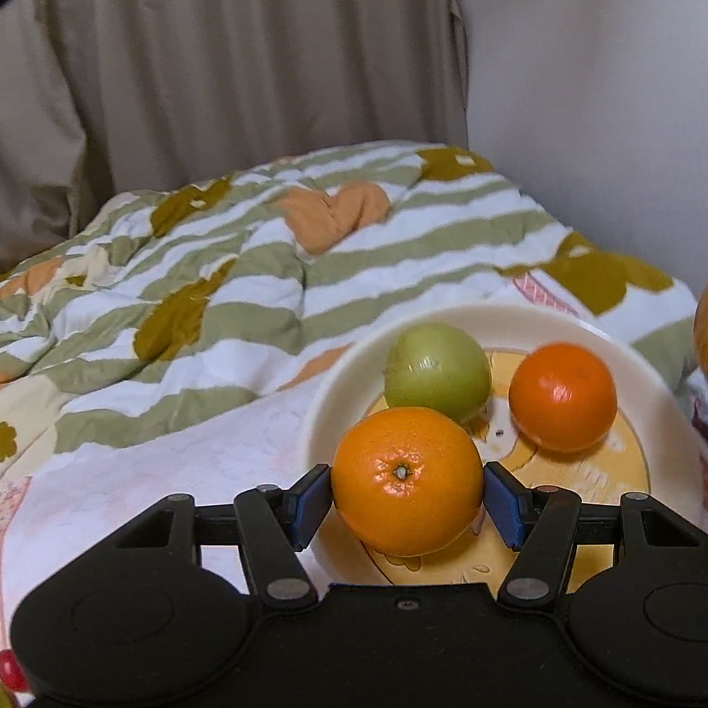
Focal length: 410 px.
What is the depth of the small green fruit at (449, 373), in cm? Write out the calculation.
Actual size: about 5.3 cm
Edge pixels: (388, 358), (490, 383)
Size in the image = sqrt((490 - 388)^2 + (383 - 358)^2) = 105 px
Distance = focal length * actual size / size in the image = 410 * 5.3 / 105 = 20.7 cm
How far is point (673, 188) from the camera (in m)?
0.560
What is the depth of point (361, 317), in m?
0.563
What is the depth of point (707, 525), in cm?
17.5
